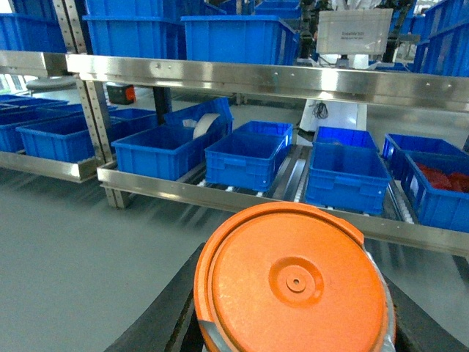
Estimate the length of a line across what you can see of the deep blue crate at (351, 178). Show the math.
Actual span ≈ 31.9 cm
Edge pixels: (309, 171), (387, 184)
Span in pixels = √((387 − 309)² + (184 − 171)²) = 79 px
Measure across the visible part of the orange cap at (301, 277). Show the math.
Actual span ≈ 4.1 cm
Edge pixels: (195, 277), (379, 277)
Span in pixels = 379 − 195 = 184 px
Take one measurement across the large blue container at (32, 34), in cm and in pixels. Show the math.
Actual span ≈ 14.8 cm
Edge pixels: (32, 51), (33, 17)
Span in pixels = √((33 − 32)² + (51 − 17)²) = 34 px
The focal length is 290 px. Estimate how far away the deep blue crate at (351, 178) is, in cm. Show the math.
Depth = focal length × actual span / span in pixels = 290 × 31.9 / 79 = 117.1 cm
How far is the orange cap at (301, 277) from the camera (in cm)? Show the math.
Depth = focal length × actual span / span in pixels = 290 × 4.1 / 184 = 6.5 cm
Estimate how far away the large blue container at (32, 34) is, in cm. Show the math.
Depth = focal length × actual span / span in pixels = 290 × 14.8 / 34 = 126.2 cm
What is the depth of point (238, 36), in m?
1.029
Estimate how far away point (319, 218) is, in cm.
7.5
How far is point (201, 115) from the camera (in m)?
1.855
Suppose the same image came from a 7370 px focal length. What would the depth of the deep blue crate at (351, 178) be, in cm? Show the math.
Depth = focal length × actual span / span in pixels = 7370 × 31.9 / 79 = 2976.0 cm
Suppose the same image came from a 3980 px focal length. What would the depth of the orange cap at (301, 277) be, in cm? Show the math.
Depth = focal length × actual span / span in pixels = 3980 × 4.1 / 184 = 88.7 cm
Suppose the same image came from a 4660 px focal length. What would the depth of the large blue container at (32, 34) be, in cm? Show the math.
Depth = focal length × actual span / span in pixels = 4660 × 14.8 / 34 = 2028.5 cm
